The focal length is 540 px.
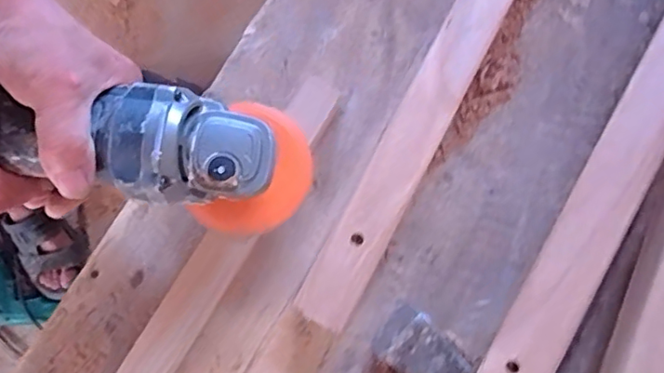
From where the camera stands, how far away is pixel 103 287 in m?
0.430

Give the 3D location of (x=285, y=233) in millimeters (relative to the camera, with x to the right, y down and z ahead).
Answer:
(-37, 37, 436)

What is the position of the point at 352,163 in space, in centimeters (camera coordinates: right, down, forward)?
(1.7, -1.9, 44.0)

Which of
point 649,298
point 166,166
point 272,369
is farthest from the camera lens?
point 272,369

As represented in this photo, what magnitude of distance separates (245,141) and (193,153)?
0.103 feet

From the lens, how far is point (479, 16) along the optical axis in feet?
1.387

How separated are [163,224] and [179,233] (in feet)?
0.049

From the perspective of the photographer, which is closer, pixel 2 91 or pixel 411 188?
pixel 2 91

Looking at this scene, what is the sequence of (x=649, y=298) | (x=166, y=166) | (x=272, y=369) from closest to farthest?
(x=166, y=166) < (x=649, y=298) < (x=272, y=369)

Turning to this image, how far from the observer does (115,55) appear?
13.37 inches

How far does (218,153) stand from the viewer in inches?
12.84

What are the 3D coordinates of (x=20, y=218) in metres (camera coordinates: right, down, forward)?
(-0.592, 0.059, 1.039)

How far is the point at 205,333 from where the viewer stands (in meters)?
0.426

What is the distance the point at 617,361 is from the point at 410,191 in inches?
7.09

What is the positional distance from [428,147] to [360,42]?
11.0 cm

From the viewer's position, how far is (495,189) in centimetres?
44.2

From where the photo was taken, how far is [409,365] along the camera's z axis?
389mm

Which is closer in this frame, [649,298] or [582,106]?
[649,298]

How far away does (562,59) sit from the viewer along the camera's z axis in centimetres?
46.0

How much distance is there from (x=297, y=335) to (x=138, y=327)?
4.79 inches

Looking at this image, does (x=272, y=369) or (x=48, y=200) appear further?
(x=272, y=369)

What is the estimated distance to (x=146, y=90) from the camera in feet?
1.013

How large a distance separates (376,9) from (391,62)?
51mm
